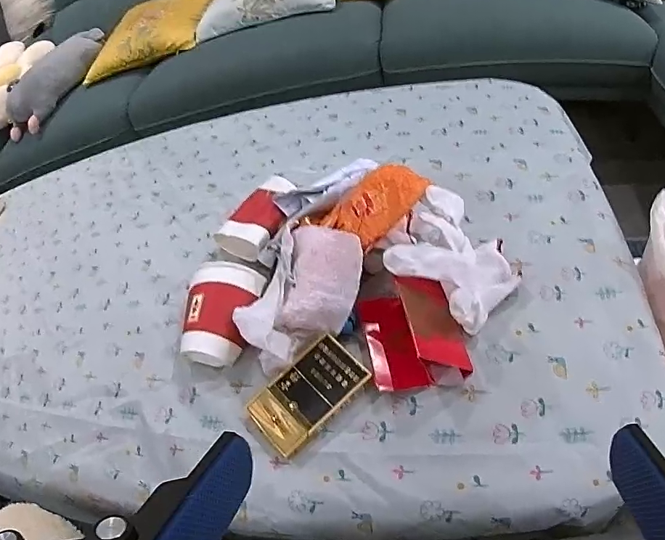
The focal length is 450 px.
Q: If I drew a straight line from the point at x=366, y=104 to the point at x=518, y=376, how long would it be? Use cm. Digits only.
A: 45.8
Q: Does the point at x=359, y=528 or the point at x=319, y=250 sit farther from the camera?
A: point at x=319, y=250
Q: Next: the point at x=247, y=57 or the point at x=569, y=504, which is closer to the camera?
A: point at x=569, y=504
Q: Identify whichever of the point at x=366, y=104 and the point at x=518, y=376 lies farther from the camera.
A: point at x=366, y=104
Q: Tell me how far into the scene the point at x=439, y=487 sits, measured from the camera. Use cm. Digits only.
A: 27.6
